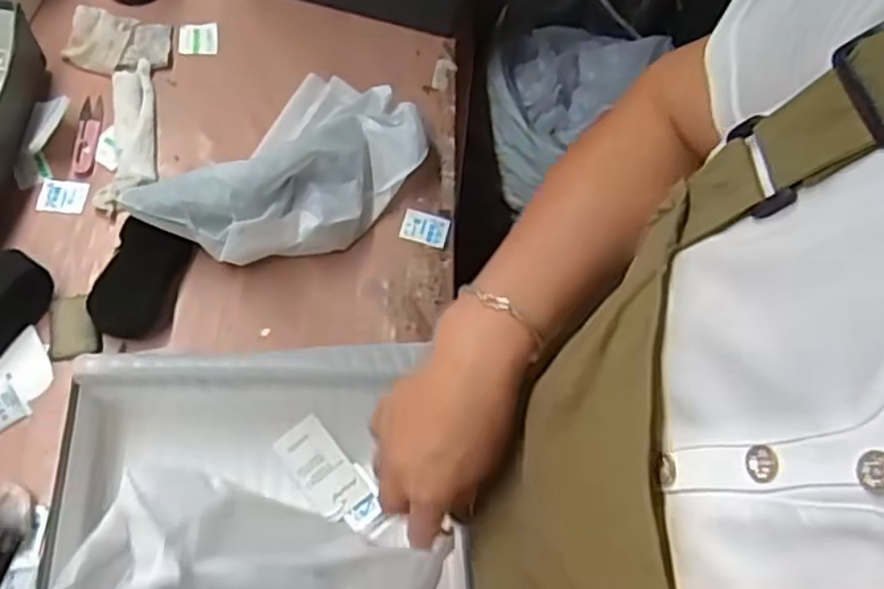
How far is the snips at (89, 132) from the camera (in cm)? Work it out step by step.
Endpoints: (96, 97), (80, 180)
Actual span: about 9.1 cm
Span in the image = sqrt((96 - 80)^2 + (180 - 97)^2) = 85 px
Focal length: about 740 px
Distance = focal length * actual span / span in the image = 740 * 9.1 / 85 = 79.2 cm
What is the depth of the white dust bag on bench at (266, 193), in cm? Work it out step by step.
Endpoints: (193, 243), (415, 105)
Actual span: about 25.8 cm
Span in the image = sqrt((415 - 193)^2 + (243 - 105)^2) = 261 px
Distance = focal length * actual span / span in the image = 740 * 25.8 / 261 = 73.1 cm
